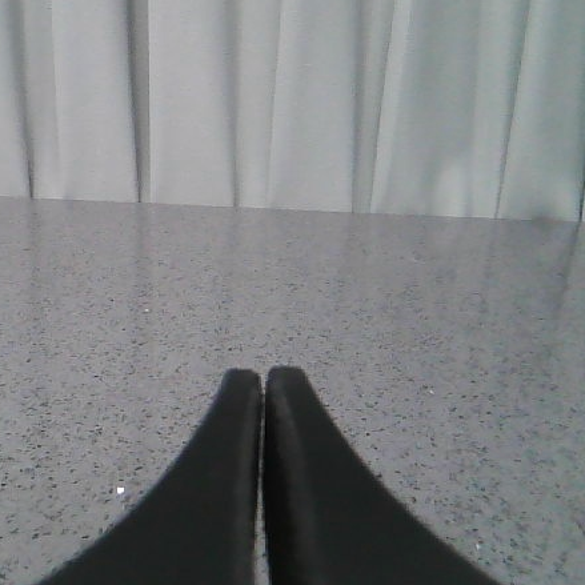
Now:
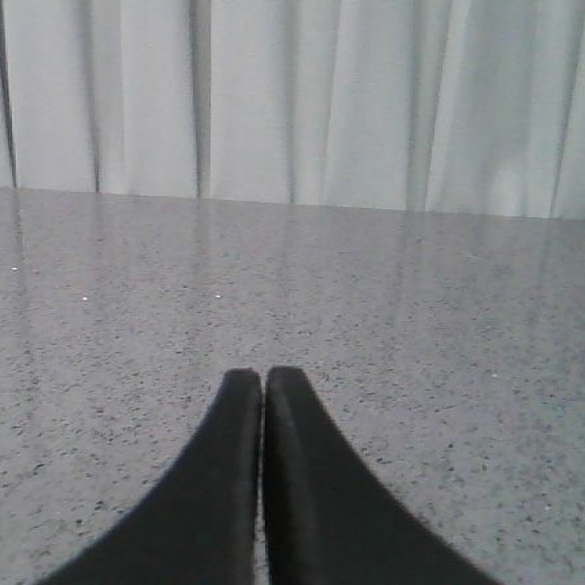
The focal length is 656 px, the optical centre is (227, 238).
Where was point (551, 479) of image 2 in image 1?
[483, 511]
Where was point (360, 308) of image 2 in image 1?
[296, 320]
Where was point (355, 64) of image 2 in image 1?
[296, 63]
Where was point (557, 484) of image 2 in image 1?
[490, 516]
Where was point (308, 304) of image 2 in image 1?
[242, 317]
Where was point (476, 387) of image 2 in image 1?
[411, 405]
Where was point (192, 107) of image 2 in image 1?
[130, 108]
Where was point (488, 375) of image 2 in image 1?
[424, 391]
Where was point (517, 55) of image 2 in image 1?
[460, 54]
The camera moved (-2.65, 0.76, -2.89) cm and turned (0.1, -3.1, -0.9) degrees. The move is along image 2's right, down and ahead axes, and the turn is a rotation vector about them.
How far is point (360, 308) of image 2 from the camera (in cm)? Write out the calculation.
Same point in image 1: (296, 320)
Lens distortion: small
With the camera's turn undone = (296, 320) rotated by (-0.1, 3.1, 0.9) degrees = (331, 323)
Parallax in x = 331 - 360 = -29 px
Pixels from centre = 331 - 227 = 104 px
Depth = (focal length × move right - pixels from centre × move ahead) / parallax = (656 × (-2.65) - 104 × (-2.89)) / (-29) = (-1738.4 - (-300.56)) / (-29) = -1437.84 / (-29) = 49.6 cm
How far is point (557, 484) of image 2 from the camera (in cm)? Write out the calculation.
Same point in image 1: (490, 516)
Lens distortion: small
With the camera's turn undone = (490, 516) rotated by (-0.1, 3.1, 0.9) degrees = (528, 528)
Parallax in y = 528 - 484 = 44 px
Pixels from centre = 528 - 238 = 290 px
Depth = (focal length × move down - pixels from centre × move ahead) / parallax = (656 × 0.76 - 290 × (-2.89)) / 44 = (498.56 - (-838.1)) / 44 = 1336.66 / 44 = 30.4 cm
